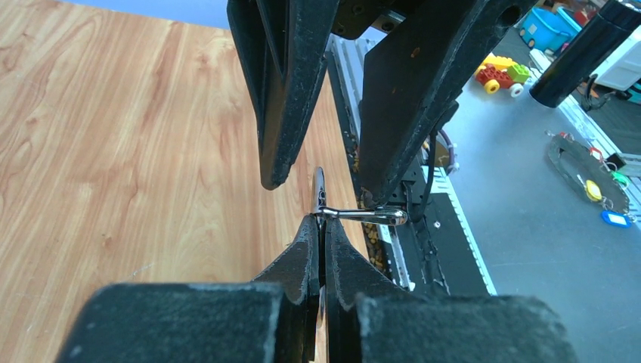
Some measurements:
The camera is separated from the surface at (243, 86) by 48.7 centimetres.
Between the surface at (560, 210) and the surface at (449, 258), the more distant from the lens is the surface at (560, 210).
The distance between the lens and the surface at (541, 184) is 52.7 centimetres.
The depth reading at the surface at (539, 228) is 46.5 centimetres.
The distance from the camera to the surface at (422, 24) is 11.9 centimetres.
